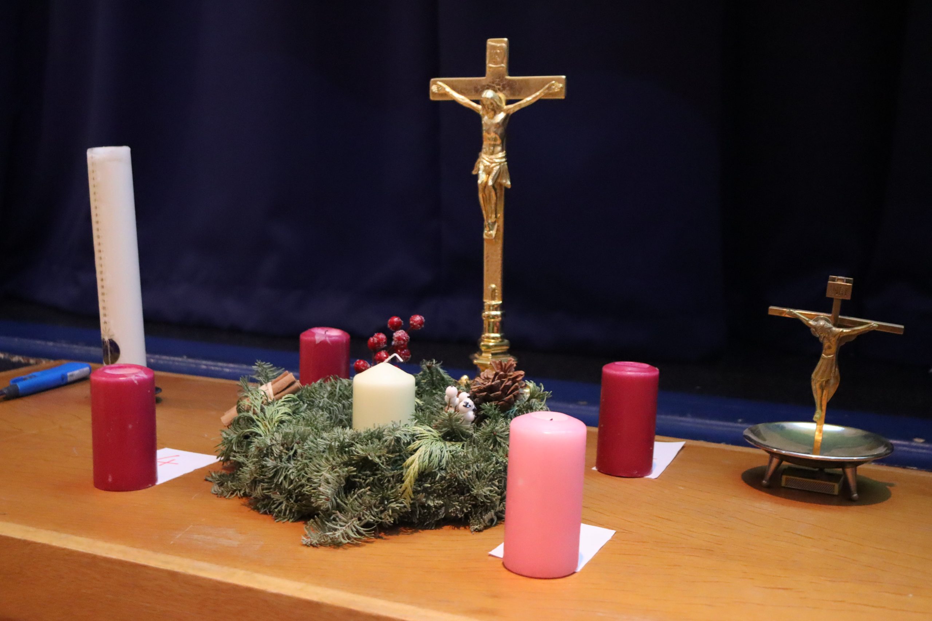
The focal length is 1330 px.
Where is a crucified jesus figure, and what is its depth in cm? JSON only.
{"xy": [494, 146], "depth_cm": 151.5}
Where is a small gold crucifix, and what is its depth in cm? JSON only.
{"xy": [495, 167], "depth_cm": 150.6}
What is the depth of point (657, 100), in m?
1.954
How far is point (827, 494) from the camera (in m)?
1.341
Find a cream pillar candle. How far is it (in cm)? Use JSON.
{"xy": [115, 254], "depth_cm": 150.9}
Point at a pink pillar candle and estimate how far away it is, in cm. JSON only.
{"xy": [543, 493], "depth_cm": 114.7}
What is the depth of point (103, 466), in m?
1.308
